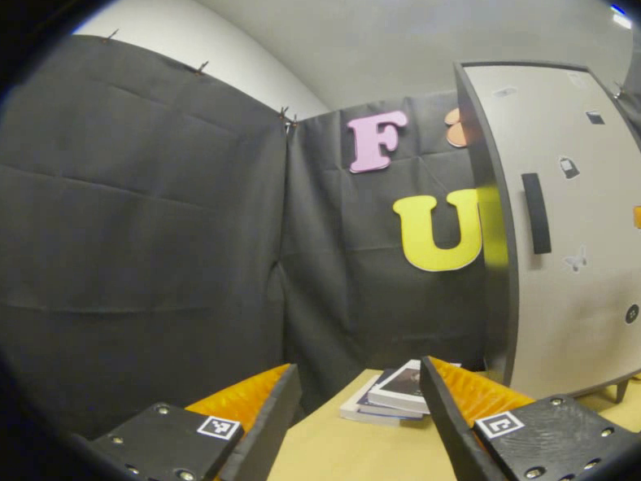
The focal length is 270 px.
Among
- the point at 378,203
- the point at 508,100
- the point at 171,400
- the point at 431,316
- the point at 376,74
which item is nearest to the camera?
the point at 508,100

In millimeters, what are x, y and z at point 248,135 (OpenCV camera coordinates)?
(-345, -541, 1076)

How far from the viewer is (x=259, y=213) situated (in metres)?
1.075

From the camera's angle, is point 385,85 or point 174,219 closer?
point 174,219

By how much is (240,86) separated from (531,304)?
1887 mm

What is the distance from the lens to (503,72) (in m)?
0.354

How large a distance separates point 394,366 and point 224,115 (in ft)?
4.508

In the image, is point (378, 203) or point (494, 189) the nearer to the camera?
point (494, 189)

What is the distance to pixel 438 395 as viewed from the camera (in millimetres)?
94

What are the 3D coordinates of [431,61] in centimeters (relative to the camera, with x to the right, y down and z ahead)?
(90.2, -181.0, 161.2)

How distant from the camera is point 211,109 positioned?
902 millimetres

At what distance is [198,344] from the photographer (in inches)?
28.98

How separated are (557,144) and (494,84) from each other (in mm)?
210

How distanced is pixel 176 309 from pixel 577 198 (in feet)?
3.425

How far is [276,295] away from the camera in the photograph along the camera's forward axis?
41.84 inches

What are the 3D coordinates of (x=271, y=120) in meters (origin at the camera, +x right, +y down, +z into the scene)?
(-0.278, -0.710, 1.214)

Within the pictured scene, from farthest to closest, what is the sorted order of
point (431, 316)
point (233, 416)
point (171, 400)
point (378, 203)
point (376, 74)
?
point (376, 74)
point (378, 203)
point (431, 316)
point (171, 400)
point (233, 416)

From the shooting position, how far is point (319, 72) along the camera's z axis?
200.2 cm

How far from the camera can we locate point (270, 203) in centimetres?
112.7

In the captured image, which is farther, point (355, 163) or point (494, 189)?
point (355, 163)

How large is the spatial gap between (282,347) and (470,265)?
0.836 m

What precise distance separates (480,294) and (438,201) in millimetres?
422

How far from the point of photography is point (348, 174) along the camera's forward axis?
1092 mm
